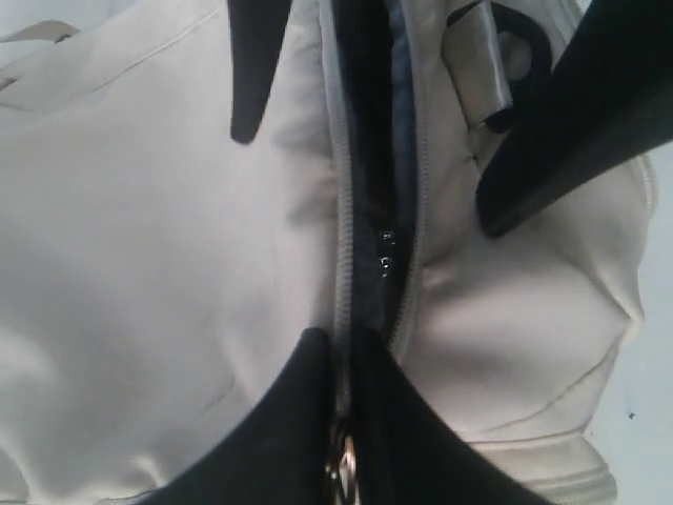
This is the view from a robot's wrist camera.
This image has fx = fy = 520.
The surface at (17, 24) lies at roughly 0.500 meters from the camera.
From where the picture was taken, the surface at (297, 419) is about 0.079 meters away.
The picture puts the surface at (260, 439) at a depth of 0.074 meters.
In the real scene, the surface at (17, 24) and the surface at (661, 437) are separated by 0.610 meters, point to point.
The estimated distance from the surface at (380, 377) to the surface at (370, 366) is 0.004 meters.
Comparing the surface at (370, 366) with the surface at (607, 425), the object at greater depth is the surface at (607, 425).
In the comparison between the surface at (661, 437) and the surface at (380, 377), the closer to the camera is the surface at (380, 377).
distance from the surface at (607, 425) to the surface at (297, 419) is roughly 0.272 meters
